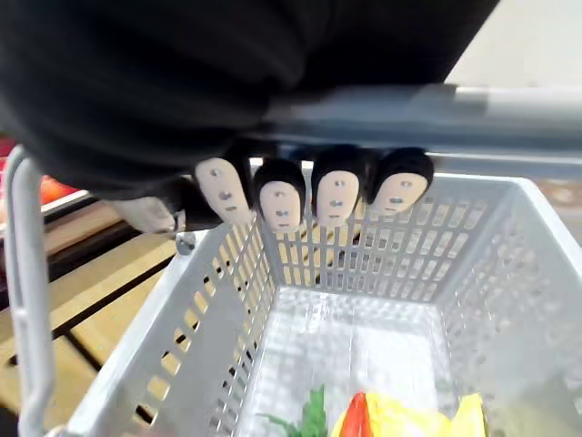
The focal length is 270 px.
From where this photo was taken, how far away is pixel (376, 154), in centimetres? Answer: 7 cm.
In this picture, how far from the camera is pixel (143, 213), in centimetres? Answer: 8 cm.
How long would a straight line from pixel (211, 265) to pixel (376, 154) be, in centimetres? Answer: 17 cm.
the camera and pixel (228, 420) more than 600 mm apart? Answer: Nope.
